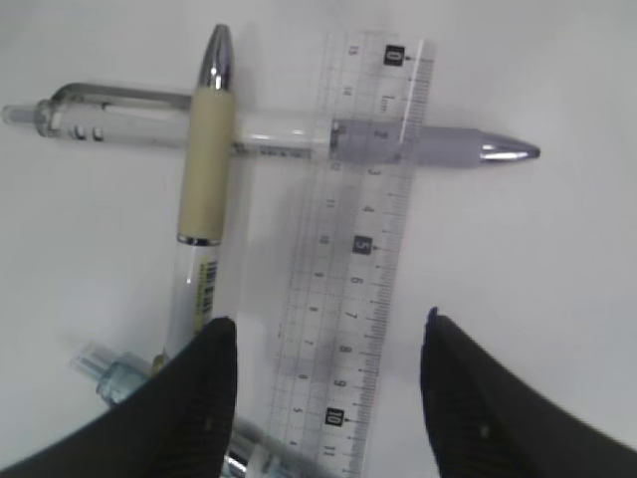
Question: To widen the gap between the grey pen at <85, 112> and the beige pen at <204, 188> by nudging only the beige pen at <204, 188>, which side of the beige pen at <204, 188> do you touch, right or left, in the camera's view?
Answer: left

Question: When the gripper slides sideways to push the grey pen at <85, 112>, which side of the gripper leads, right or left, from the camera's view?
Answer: left

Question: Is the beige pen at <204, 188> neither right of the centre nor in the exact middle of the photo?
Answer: yes

